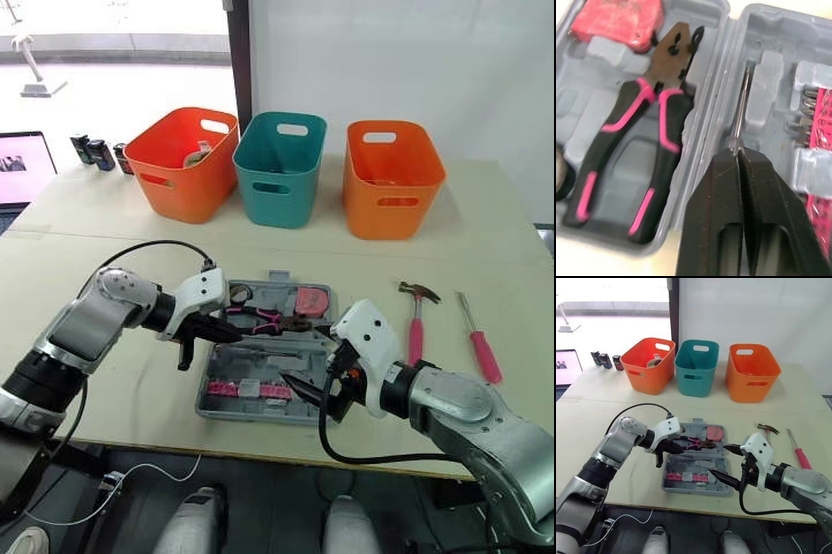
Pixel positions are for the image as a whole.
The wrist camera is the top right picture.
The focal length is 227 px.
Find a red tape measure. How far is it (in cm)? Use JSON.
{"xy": [617, 19], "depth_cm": 16.9}
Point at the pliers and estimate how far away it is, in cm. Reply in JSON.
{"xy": [670, 117], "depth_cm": 15.0}
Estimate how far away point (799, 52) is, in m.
0.184
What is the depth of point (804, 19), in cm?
18.1
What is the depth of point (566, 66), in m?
0.165
